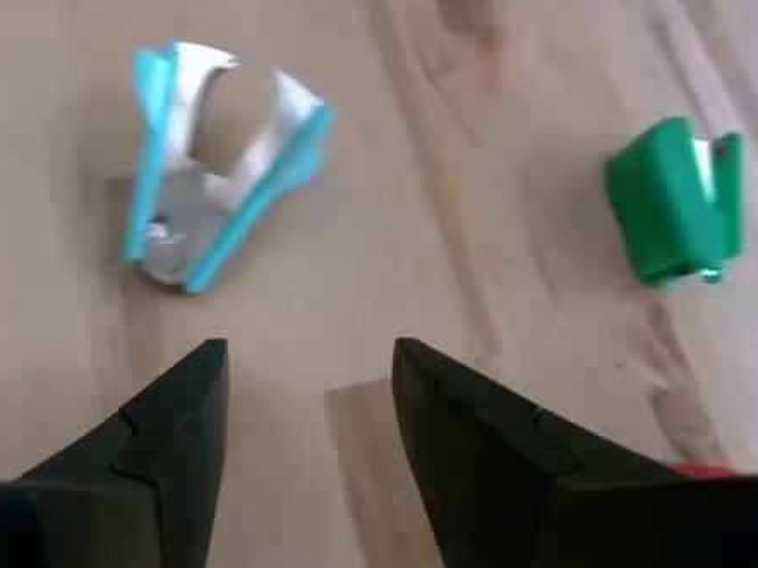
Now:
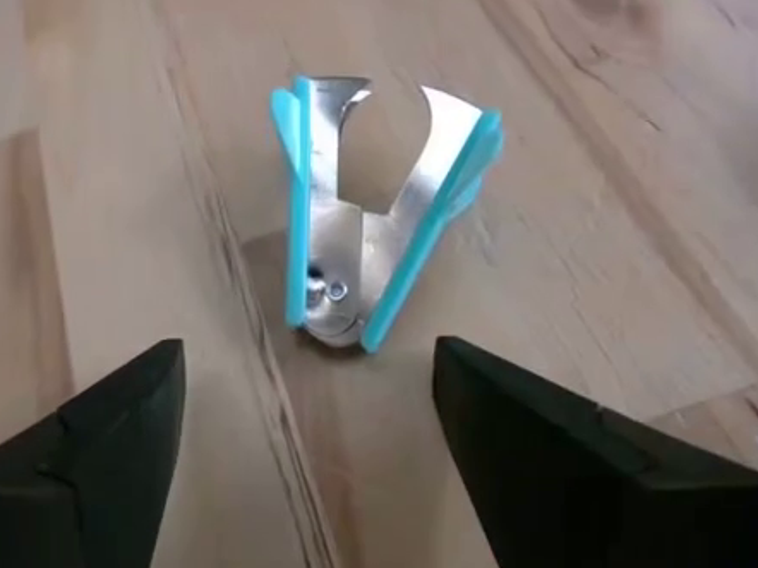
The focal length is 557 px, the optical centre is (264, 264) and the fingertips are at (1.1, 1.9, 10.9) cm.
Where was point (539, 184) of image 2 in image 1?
[373, 173]
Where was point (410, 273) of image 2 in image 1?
[234, 233]
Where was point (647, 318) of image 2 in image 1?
[423, 297]
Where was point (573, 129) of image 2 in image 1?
[409, 130]
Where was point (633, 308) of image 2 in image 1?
[416, 287]
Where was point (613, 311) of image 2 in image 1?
[400, 288]
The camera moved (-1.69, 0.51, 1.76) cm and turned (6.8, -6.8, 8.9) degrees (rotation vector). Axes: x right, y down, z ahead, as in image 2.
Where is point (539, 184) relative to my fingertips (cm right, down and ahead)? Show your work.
In image 1: (373, 173)
Lens distortion: small
Corrected for the turn = (373, 173) rotated by (-6.8, 6.8, -8.9) degrees = (431, 217)
Parallax in x = 431 - 539 = -108 px
Pixels from centre = 431 - 264 = 167 px
Depth = (focal length * move right - pixels from centre * move ahead) / parallax = (557 * (-1.69) - 167 * 1.76) / (-108) = (-941.33 - 293.92) / (-108) = -1235.25 / (-108) = 11.4 cm
Right of the camera = (x - centre x) * depth / focal length = (539 - 264) * 11.4 / 557 = 5.6 cm
Down from the camera = (y - centre y) * depth / focal length = (184 - 264) * 11.4 / 557 = -1.6 cm
Offset = (right, down, depth) - fingertips = (5.6, -1.6, 11.4) - (1.1, 1.9, 10.9) = (4.5, -3.5, 0.5) cm
Between the fingers? no
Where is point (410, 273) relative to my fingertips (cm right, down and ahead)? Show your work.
In image 1: (234, 233)
Lens distortion: small
Corrected for the turn = (234, 233) rotated by (-6.8, 6.8, -8.9) degrees = (301, 299)
Parallax in x = 301 - 410 = -109 px
Pixels from centre = 301 - 264 = 37 px
Depth = (focal length * move right - pixels from centre * move ahead) / parallax = (557 * (-1.69) - 37 * 1.76) / (-109) = (-941.33 - 65.12) / (-109) = -1006.45 / (-109) = 9.2 cm
Right of the camera = (x - centre x) * depth / focal length = (410 - 264) * 9.2 / 557 = 2.4 cm
Down from the camera = (y - centre y) * depth / focal length = (273 - 264) * 9.2 / 557 = 0.1 cm
Offset = (right, down, depth) - fingertips = (2.4, 0.1, 9.2) - (1.1, 1.9, 10.9) = (1.3, -1.8, -1.7) cm
Between the fingers? no
